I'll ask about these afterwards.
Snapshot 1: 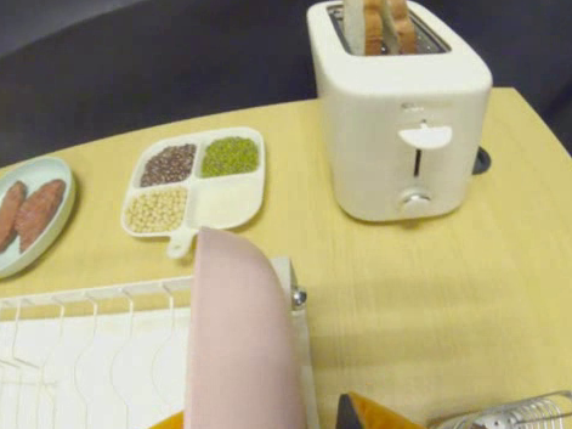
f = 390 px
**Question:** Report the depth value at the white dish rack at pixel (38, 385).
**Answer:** 0.297 metres

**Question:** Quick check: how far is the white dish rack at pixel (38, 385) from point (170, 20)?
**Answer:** 0.546 metres

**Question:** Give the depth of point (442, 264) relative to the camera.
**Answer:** 0.336 metres

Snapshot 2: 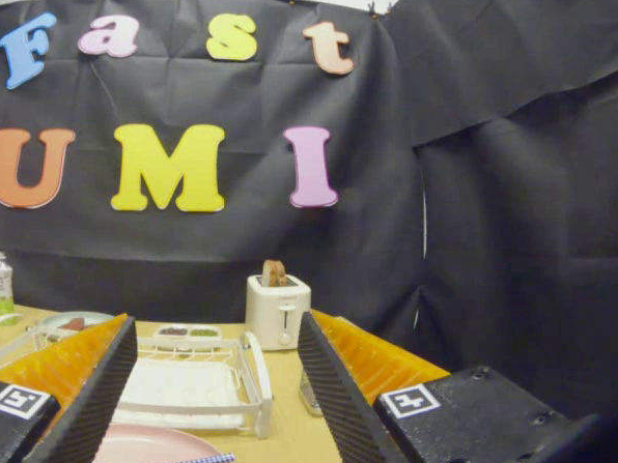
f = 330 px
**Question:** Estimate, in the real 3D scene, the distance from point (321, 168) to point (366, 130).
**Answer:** 0.261 metres

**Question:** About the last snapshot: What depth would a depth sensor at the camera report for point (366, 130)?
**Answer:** 1.150 metres

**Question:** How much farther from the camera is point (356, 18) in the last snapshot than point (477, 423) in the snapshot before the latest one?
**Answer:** 0.934 metres

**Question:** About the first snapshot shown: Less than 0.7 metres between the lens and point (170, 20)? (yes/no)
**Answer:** Yes

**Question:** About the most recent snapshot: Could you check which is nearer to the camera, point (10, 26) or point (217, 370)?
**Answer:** Point (217, 370)

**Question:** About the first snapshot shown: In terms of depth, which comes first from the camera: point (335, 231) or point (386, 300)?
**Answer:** Point (386, 300)

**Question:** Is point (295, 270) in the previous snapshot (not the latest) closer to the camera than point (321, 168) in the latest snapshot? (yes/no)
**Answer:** Yes

